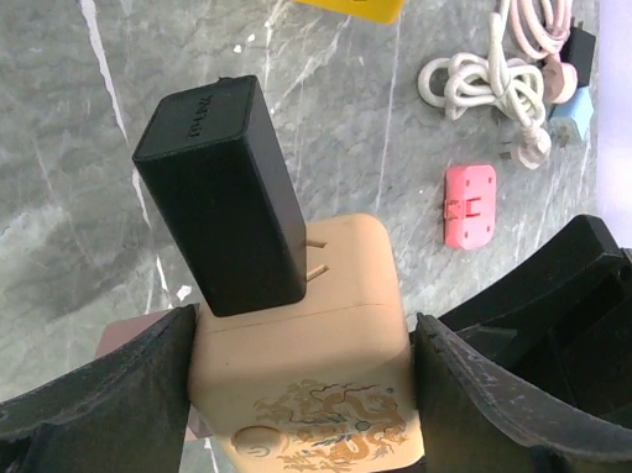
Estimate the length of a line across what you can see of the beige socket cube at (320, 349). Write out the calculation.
True span ≈ 5.3 cm
Edge pixels: (190, 371), (407, 336)
Span in the image = sqrt((407 - 190)^2 + (371 - 336)^2) = 220 px
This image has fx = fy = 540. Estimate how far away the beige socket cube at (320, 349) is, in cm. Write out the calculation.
Depth = focal length * true span / span in the image = 540 * 5.3 / 220 = 13.0 cm
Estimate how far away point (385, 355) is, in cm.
12.6
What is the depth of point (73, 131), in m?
0.211
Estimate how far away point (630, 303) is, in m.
0.187
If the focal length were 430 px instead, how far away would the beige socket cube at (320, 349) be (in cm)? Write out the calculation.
Depth = focal length * true span / span in the image = 430 * 5.3 / 220 = 10.4 cm
